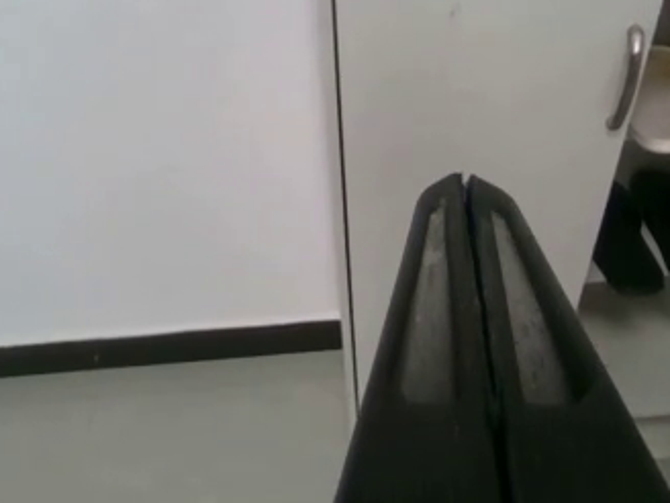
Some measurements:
Looking through the camera, the surface at (299, 146) is about 90.9 cm away.
As the crow flies, the surface at (507, 35) to the surface at (307, 52) is 35.3 cm.
Checking the surface at (121, 230) against the surface at (109, 367), the one with less depth is the surface at (121, 230).
The distance from the camera to the surface at (507, 35) is 48.9 cm.
